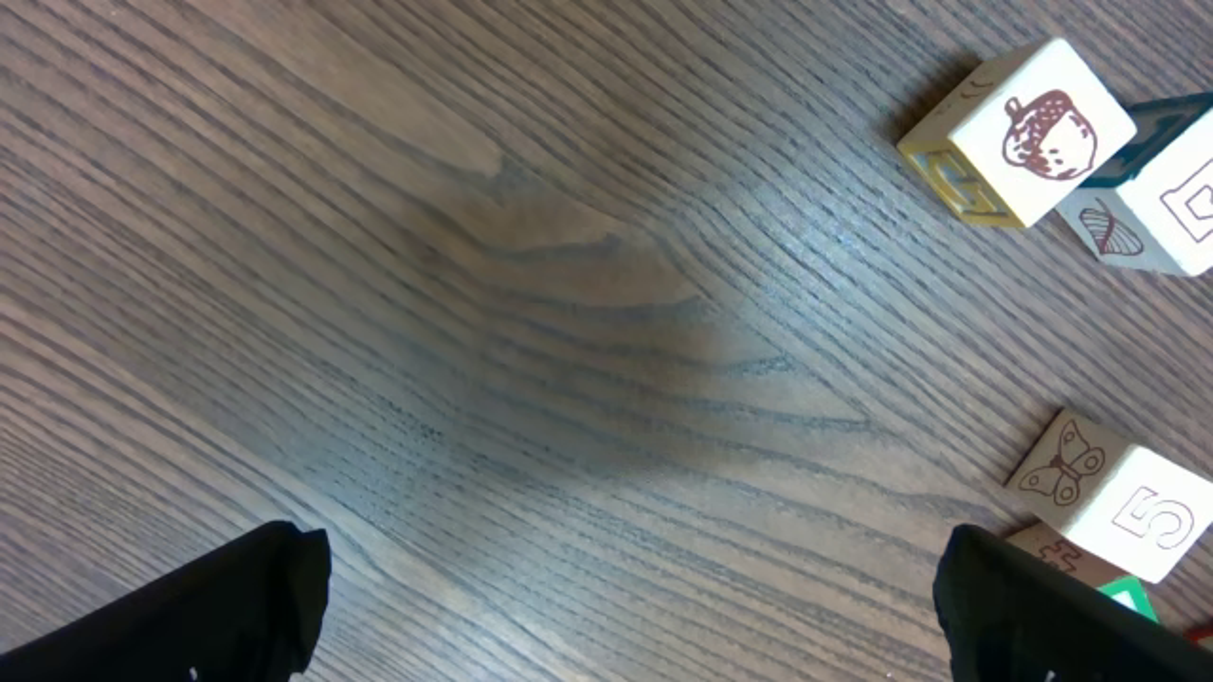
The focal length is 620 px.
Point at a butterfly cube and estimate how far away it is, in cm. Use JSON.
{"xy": [1119, 499], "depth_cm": 15.9}
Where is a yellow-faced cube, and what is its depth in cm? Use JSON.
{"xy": [1030, 125], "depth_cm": 13.8}
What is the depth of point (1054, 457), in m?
0.178
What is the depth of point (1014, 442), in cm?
18.8
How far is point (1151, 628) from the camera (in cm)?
6.3
